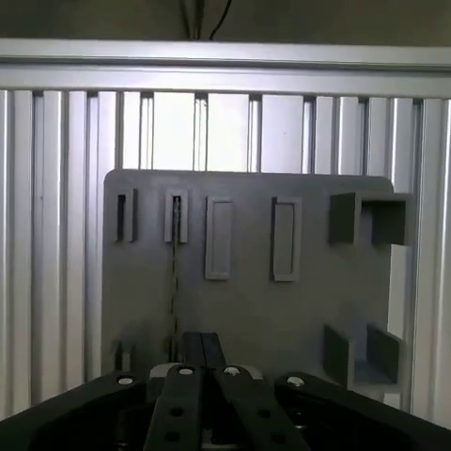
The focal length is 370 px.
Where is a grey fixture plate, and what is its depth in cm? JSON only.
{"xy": [272, 281], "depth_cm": 26.4}
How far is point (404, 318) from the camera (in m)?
0.273
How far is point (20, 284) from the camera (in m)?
0.271
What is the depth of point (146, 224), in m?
0.264
